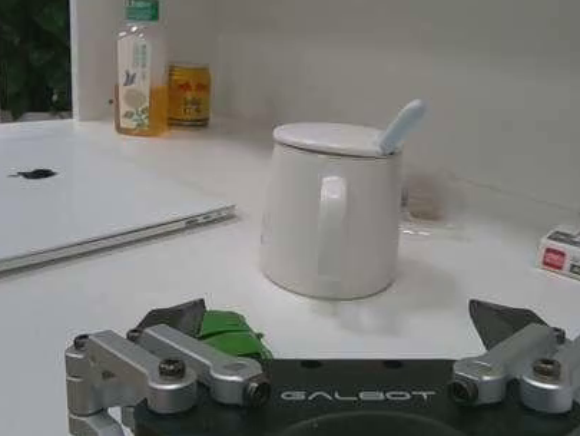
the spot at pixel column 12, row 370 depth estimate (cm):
26
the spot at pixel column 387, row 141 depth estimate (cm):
33
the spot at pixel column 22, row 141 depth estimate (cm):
62
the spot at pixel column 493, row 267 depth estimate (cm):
42
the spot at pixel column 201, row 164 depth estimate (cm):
63
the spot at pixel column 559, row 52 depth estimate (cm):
54
